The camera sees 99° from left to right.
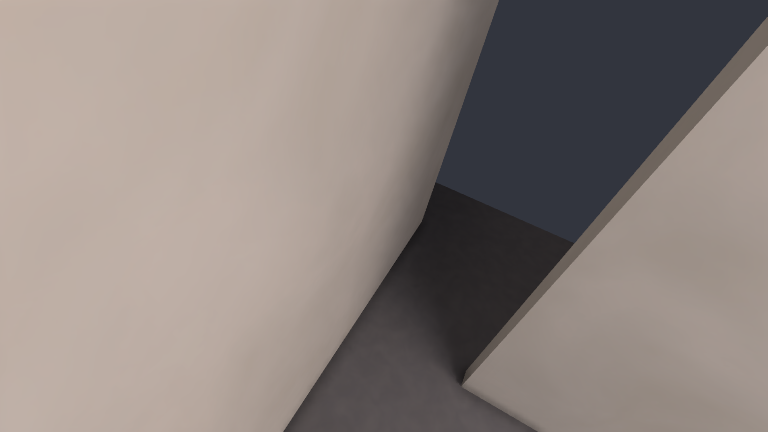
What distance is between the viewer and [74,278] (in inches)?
6.95

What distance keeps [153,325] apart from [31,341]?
76 millimetres

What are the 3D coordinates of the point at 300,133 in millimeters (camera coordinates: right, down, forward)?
(-78, -77, 307)

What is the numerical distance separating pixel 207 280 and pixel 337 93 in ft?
0.700

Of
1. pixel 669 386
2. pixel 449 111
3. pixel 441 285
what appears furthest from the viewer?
pixel 441 285

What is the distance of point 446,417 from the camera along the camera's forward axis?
2.822 feet

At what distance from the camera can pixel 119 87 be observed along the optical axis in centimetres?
15.6

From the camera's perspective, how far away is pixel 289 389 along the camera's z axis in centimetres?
66.5

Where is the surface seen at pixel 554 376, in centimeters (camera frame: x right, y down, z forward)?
(37.2, 35.0, 72.0)

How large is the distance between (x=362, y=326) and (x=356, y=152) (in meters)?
0.700

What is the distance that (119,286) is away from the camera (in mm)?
204

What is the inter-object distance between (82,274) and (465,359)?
3.226 feet

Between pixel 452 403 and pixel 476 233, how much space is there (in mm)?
693

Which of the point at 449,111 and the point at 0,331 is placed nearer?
the point at 0,331

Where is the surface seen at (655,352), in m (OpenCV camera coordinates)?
(0.466, 0.234, 0.566)

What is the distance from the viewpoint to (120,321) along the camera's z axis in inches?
8.51

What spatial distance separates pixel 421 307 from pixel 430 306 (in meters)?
0.032

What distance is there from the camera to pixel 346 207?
50.3 centimetres

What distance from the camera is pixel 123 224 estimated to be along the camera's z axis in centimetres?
18.8

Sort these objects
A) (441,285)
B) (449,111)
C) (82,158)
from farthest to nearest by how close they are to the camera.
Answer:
1. (441,285)
2. (449,111)
3. (82,158)

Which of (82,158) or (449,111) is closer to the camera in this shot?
(82,158)

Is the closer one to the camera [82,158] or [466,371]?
[82,158]

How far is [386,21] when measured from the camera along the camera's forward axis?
0.361m
